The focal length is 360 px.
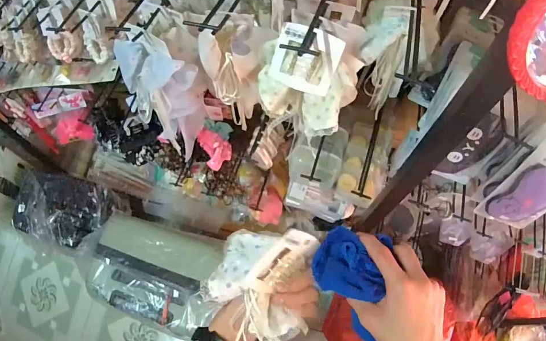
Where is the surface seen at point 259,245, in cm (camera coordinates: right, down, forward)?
(-1.5, 7.9, 36.5)

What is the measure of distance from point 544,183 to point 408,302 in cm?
31.7

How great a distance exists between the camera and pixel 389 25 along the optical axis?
1.475 feet

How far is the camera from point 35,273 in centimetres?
135.2

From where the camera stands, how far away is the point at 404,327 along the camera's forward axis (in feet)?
1.062

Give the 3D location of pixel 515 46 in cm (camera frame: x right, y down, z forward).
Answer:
(17.7, -10.1, 20.6)

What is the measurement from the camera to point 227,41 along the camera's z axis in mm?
442

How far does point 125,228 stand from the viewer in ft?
2.833

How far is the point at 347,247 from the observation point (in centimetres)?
37.5

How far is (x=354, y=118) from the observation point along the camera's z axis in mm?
767

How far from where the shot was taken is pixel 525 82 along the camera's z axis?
239 mm

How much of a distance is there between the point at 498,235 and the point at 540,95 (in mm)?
504

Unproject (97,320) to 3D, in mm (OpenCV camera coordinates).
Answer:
(-758, 614, 1277)

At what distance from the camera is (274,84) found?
45.6 centimetres

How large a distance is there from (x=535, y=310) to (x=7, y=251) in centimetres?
236.6
